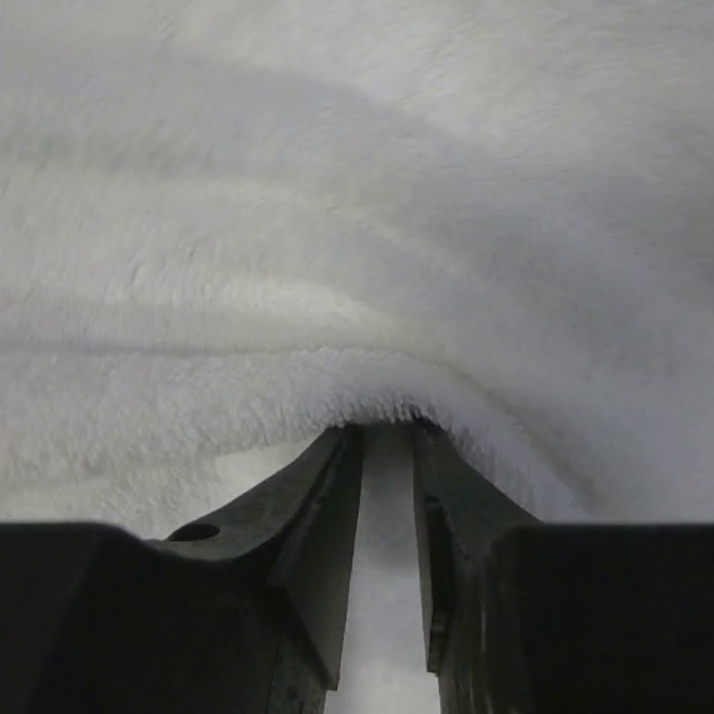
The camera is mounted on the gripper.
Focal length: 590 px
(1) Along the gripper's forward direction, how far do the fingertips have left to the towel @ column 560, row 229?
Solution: Estimated 1.6 in.
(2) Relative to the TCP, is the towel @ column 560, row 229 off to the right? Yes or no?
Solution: Yes.
